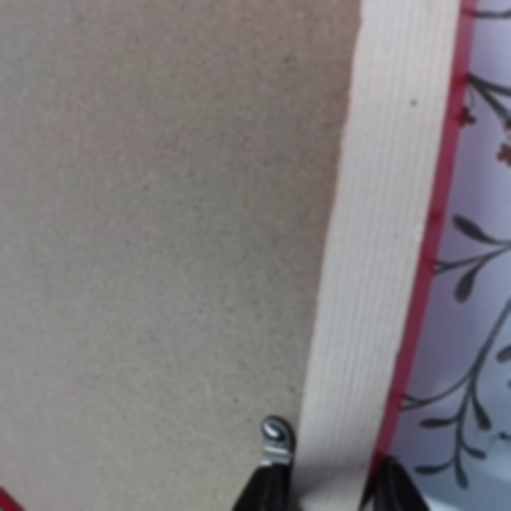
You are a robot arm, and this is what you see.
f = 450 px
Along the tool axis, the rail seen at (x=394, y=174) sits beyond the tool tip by 0.8 cm.
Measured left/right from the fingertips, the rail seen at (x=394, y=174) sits 1.0 cm right.
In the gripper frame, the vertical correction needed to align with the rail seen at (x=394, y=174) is 6.8 cm up.
